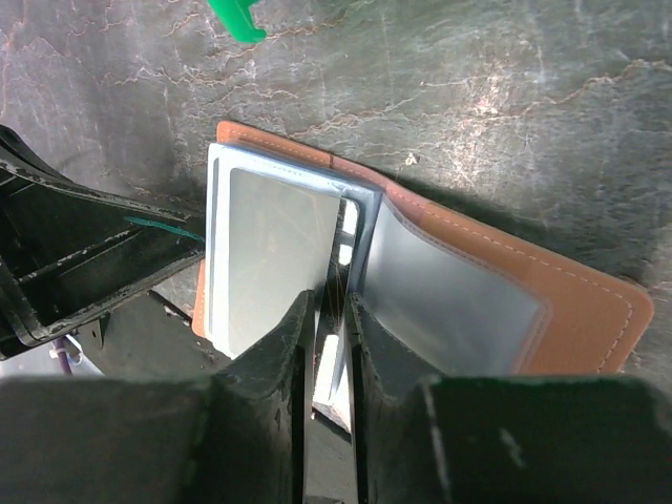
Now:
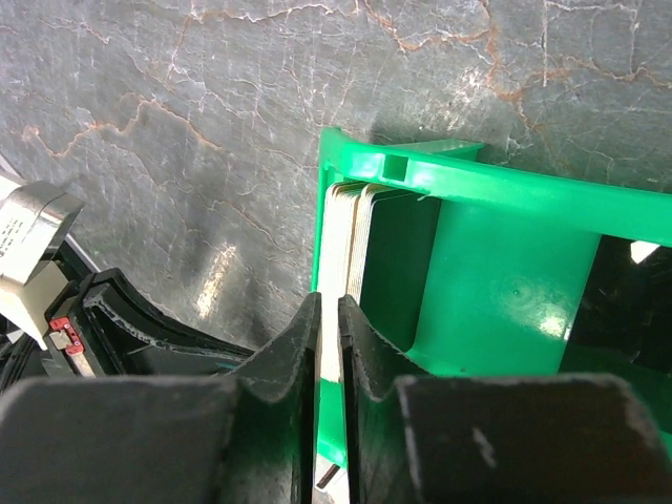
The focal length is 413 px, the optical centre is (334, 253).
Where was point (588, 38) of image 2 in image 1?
out of view
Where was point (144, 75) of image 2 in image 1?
out of view
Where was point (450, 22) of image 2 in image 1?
out of view
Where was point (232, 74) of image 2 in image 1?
out of view
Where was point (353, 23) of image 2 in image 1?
out of view
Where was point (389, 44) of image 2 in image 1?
out of view
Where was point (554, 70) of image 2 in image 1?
out of view
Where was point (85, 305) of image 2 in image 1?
out of view
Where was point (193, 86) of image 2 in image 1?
out of view
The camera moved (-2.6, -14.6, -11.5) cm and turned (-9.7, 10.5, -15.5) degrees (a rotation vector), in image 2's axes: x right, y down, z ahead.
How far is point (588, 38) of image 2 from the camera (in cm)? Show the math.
Same point in image 1: out of view, so can't triangulate
Depth ≈ 14.7 cm
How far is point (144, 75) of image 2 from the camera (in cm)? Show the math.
Same point in image 1: out of view, so can't triangulate
Depth ≈ 27.5 cm
